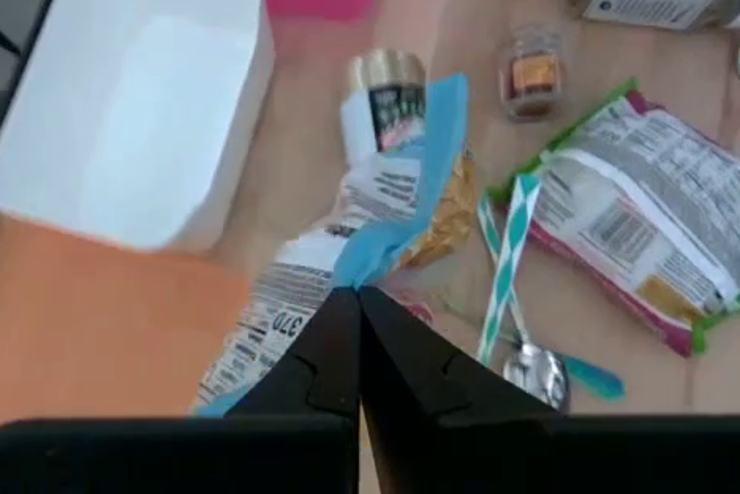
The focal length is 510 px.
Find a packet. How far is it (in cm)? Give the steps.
Pixel: (666, 216)
Opposite edges: (608, 290), (720, 149)
Apparent size = sqrt((720 - 608)^2 + (290 - 149)^2) = 180 px
True size ≈ 10.0 cm
Distance from the camera = focal length * true size / apparent size = 510 * 10.0 / 180 = 28.3 cm
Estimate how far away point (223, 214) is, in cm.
36.0
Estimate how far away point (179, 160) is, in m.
0.383
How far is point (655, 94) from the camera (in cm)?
33.8
